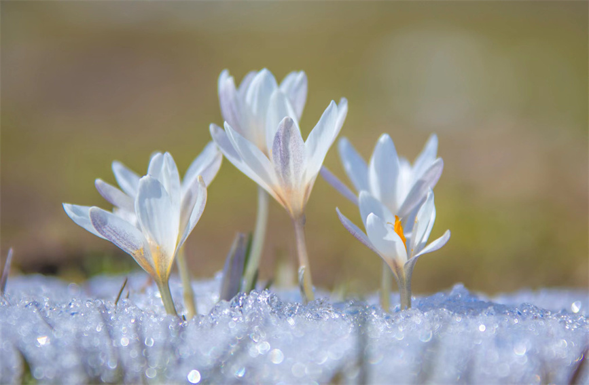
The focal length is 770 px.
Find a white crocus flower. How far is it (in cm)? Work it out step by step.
Location: (261, 130)
Edges: (251, 288), (265, 68)
Span in the image = sqrt((265 - 251)^2 + (288 - 68)^2) = 220 px
Real span ≈ 8.5 cm
Depth = focal length * real span / span in the image = 770 * 8.5 / 220 = 29.8 cm
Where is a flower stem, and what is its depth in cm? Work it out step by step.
Location: (257, 240)
Edges: (248, 290), (265, 190)
Span in the image = sqrt((265 - 248)^2 + (290 - 190)^2) = 101 px
Real span ≈ 4.3 cm
Depth = focal length * real span / span in the image = 770 * 4.3 / 101 = 32.8 cm
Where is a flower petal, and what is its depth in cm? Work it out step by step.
Location: (157, 221)
Edges: (147, 175), (168, 272)
Span in the image = sqrt((168 - 147)^2 + (272 - 175)^2) = 99 px
Real span ≈ 3.4 cm
Depth = focal length * real span / span in the image = 770 * 3.4 / 99 = 26.4 cm
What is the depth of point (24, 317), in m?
0.26
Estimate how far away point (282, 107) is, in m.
0.28
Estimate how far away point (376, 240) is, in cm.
26.3
